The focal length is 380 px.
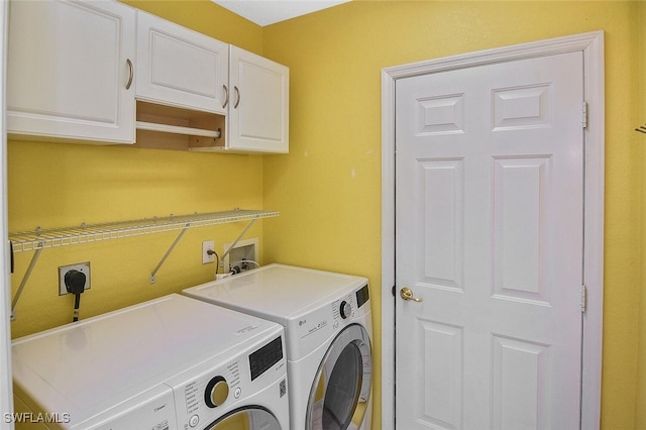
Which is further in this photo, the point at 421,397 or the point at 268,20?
the point at 268,20

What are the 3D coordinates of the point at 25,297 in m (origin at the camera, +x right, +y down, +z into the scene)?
(-1.11, 0.31, 1.41)

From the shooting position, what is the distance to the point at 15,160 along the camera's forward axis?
1.36m

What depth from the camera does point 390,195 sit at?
1.99 metres

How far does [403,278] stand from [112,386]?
140 cm

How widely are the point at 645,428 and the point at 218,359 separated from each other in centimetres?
159

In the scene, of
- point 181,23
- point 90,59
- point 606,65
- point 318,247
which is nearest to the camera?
point 90,59

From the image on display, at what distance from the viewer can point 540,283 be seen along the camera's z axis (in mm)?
1654

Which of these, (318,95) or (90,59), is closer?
(90,59)

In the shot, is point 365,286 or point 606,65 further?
point 365,286

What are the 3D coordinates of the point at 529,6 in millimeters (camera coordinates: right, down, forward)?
(895, -904, 1635)

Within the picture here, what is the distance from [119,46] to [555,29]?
1737 mm

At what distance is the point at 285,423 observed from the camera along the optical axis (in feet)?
4.45

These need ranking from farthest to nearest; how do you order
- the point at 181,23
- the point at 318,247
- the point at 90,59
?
the point at 318,247 > the point at 181,23 > the point at 90,59

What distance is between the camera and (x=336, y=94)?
2168 mm

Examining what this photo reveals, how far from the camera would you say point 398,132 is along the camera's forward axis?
1.96 m

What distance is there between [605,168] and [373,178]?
39.9 inches

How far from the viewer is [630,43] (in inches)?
57.6

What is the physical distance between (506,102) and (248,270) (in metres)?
1.69

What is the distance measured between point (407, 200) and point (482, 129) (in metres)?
0.49

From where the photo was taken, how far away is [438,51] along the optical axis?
6.07ft

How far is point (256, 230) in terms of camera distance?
2.47m

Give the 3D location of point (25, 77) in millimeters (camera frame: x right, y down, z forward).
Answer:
(-878, -407, 1113)
